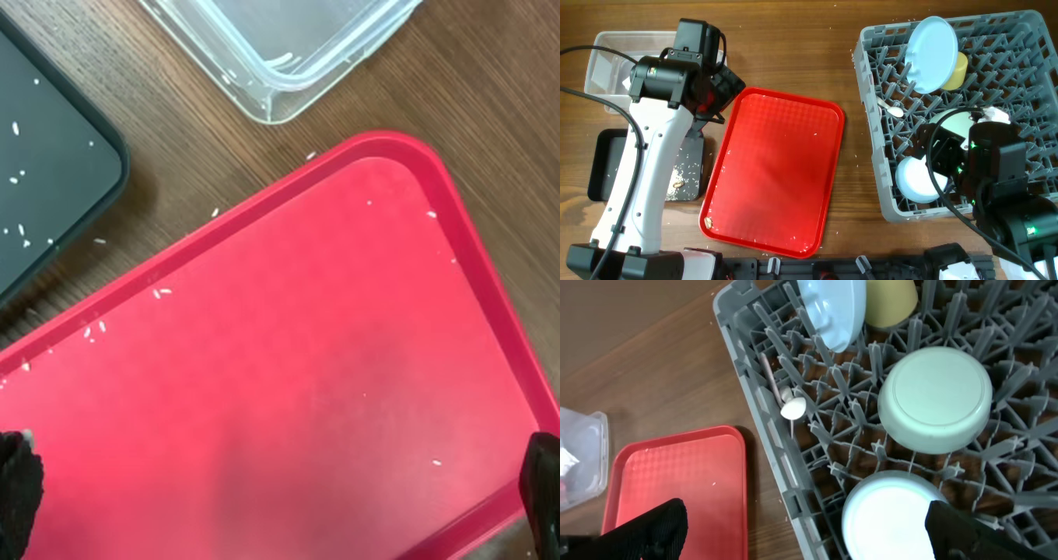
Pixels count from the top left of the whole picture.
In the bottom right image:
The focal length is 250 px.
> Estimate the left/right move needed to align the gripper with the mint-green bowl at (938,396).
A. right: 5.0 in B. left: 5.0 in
A.
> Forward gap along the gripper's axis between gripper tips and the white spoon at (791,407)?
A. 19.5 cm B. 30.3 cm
A.
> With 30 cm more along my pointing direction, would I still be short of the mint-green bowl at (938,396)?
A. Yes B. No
B.
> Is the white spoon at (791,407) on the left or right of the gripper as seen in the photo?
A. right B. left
B.
